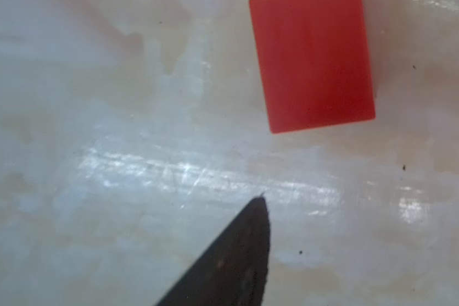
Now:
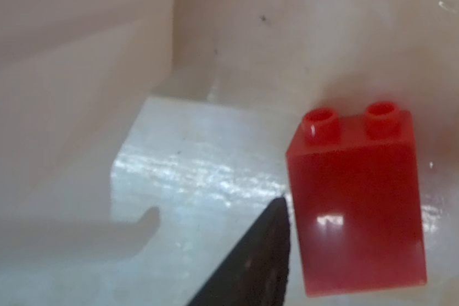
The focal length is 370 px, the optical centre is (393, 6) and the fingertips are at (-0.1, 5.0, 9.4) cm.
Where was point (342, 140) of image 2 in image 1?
out of view
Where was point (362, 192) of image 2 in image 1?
[317, 34]
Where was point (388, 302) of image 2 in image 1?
[352, 157]
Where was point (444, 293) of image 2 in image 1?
[401, 149]
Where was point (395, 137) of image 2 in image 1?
out of view
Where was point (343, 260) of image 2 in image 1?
[301, 96]
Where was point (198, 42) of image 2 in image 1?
out of view
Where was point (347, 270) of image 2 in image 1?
[305, 106]
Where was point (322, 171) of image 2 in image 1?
[281, 15]
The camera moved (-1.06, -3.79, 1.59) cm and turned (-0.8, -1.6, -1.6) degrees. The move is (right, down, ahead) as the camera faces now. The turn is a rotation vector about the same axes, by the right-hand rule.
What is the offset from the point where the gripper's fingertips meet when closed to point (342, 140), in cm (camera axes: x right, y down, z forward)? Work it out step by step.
Match in image 1: out of view, so can't triangulate
Estimated depth ≈ 9.3 cm
Right of the camera ≈ -1.3 cm
Down from the camera ≈ 3.2 cm
From the fingertips = (right, down, depth) - fingertips = (-1.3, 3.2, 9.3) - (-0.1, 5.0, 9.4) = (-1.2, -1.8, -0.1) cm
Would closing now pinch that exact spot? maybe
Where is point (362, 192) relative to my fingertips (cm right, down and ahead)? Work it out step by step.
Match in image 1: (317, 34)
Lens distortion: small
With the camera's turn undone = (317, 34) rotated by (0.8, 1.6, 1.6) degrees = (327, 27)
Disparity in y = 27 - 192 = -165 px
Pixels from centre = 27 - 6 = 21 px
Depth = (focal length × move down - pixels from centre × move ahead) / disparity = (370 × (-3.79) - 21 × 1.59) / (-165) = (-1402.3 - 33.39) / (-165) = -1435.69 / (-165) = 8.7 cm
Right of the camera ≈ -0.7 cm
Down from the camera ≈ 4.1 cm
From the fingertips = (right, down, depth) - fingertips = (-0.7, 4.1, 8.7) - (-0.1, 5.0, 9.4) = (-0.6, -0.9, -0.7) cm
Would closing now pinch that exact spot? maybe
